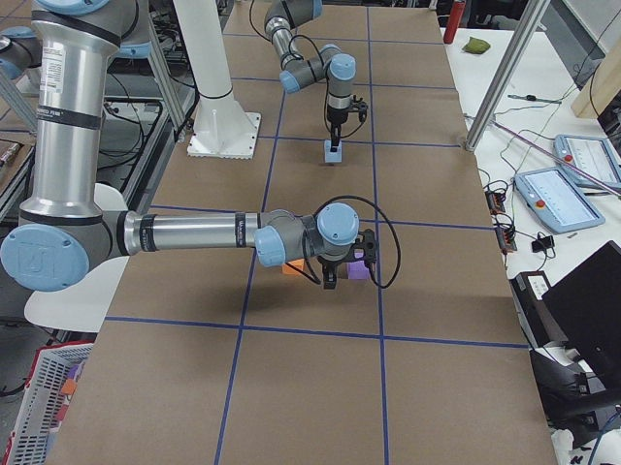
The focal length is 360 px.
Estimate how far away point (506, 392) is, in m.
0.920
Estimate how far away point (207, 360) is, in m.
0.966
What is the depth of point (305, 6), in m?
1.342
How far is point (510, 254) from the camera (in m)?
1.271
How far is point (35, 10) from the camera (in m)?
0.507
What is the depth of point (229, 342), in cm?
99.7
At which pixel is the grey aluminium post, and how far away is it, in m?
(509, 68), 1.137 m
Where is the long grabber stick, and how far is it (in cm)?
(505, 129), 165.5 cm
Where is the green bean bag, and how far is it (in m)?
(474, 45), 2.038 m
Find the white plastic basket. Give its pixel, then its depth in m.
(37, 421), 1.497 m
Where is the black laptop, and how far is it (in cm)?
(584, 305), 87.7 cm
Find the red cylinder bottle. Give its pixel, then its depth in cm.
(456, 15), 197.0 cm
